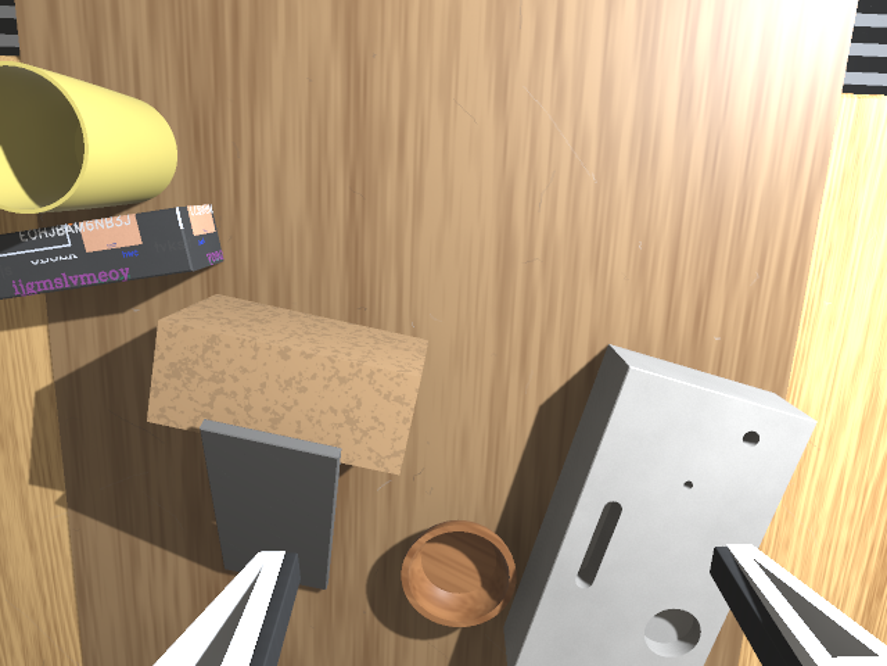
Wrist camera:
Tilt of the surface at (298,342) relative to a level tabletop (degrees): 90
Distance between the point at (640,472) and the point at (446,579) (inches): 4.8
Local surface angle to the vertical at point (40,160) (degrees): 2
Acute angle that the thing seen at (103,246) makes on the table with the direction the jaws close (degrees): 8
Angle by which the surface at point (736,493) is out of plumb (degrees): 90
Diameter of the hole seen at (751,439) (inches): 0.3
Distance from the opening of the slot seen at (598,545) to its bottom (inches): 0.6
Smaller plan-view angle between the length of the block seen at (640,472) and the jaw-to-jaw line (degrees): 73
